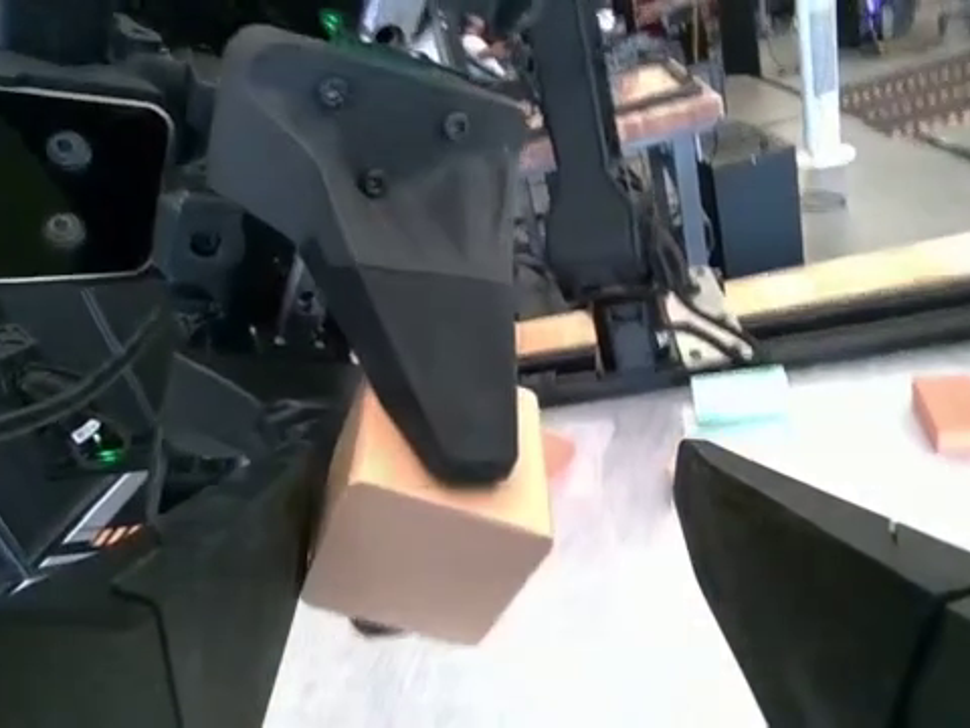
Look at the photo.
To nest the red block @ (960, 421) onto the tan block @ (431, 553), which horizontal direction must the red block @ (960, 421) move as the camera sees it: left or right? left
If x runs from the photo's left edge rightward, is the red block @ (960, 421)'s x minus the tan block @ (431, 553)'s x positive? yes
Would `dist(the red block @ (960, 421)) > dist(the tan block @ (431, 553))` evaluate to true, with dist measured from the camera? yes
